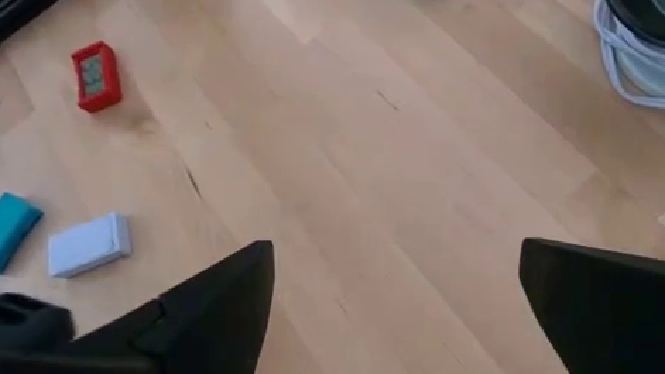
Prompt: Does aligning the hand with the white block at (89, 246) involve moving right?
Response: no

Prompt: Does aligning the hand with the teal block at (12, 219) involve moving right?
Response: no

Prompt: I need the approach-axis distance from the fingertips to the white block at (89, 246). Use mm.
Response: 224 mm

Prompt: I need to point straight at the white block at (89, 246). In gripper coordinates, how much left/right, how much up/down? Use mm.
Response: 226 mm to the left / 117 mm down

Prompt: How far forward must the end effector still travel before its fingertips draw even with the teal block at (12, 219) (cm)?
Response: 25.3 cm

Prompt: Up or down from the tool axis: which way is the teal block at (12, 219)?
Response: down

